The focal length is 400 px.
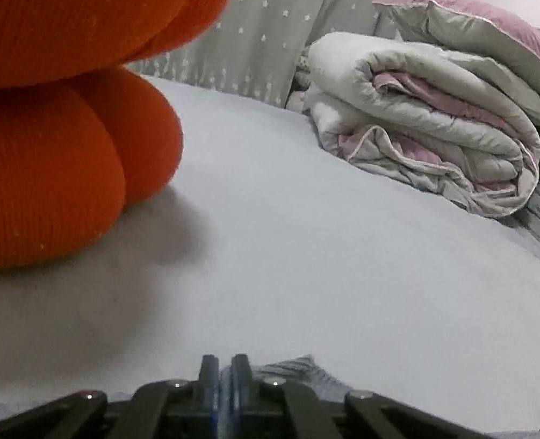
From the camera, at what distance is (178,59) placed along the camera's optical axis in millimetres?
1810

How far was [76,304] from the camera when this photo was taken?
6.81 inches

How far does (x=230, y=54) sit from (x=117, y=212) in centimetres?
183.7

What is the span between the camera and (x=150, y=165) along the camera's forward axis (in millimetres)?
256

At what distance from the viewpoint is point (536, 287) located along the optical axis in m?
0.455

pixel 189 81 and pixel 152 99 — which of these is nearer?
pixel 152 99

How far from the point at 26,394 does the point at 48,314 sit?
1.90 inches

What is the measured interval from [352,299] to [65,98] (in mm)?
212

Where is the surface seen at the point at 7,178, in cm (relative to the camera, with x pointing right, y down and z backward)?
(-11.6, -2.2, -15.5)

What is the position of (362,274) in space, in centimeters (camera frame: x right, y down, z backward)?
(7.2, 4.1, -30.5)

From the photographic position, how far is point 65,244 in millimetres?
189

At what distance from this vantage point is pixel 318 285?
26.6 cm

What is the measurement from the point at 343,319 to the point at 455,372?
0.265 ft

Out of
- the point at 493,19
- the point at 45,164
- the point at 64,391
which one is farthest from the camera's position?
the point at 493,19

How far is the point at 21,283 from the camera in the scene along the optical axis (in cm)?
17.1

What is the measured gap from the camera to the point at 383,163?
720mm

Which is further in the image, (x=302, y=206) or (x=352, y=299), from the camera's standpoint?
(x=302, y=206)

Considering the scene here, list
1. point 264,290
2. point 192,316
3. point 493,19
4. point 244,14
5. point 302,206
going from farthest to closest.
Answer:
point 244,14, point 493,19, point 302,206, point 264,290, point 192,316

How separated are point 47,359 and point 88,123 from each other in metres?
0.121

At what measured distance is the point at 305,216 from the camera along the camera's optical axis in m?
0.380

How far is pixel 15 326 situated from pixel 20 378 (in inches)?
1.20

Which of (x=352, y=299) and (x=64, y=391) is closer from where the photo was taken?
(x=64, y=391)

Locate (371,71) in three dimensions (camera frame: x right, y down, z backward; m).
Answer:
(0.179, -0.259, -0.663)
